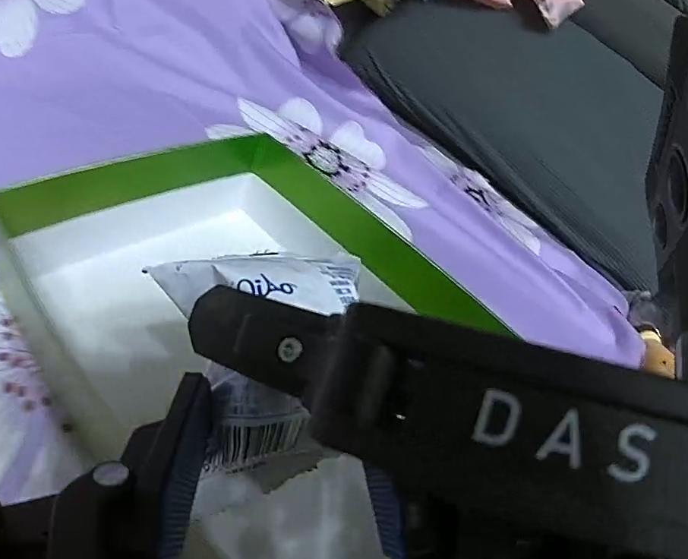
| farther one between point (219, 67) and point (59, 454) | point (219, 67) |
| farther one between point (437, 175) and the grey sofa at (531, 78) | grey sofa at (531, 78) |
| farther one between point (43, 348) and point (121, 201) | point (121, 201) |
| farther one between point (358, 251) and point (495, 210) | point (495, 210) |
